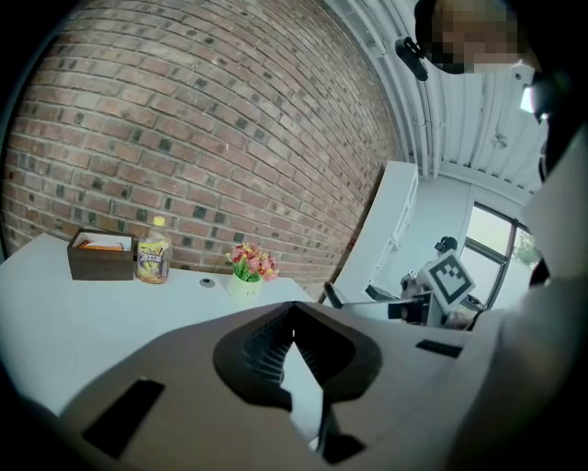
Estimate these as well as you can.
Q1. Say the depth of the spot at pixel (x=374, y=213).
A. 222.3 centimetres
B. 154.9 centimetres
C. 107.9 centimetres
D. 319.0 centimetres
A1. C

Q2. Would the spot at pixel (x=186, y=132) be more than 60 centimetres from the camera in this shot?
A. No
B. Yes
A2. A

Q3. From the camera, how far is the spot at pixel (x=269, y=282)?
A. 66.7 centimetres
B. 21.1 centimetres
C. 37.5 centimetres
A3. A

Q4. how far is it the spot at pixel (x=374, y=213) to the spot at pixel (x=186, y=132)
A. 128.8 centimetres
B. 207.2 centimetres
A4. A

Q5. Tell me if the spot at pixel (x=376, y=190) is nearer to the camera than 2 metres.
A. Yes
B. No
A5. A

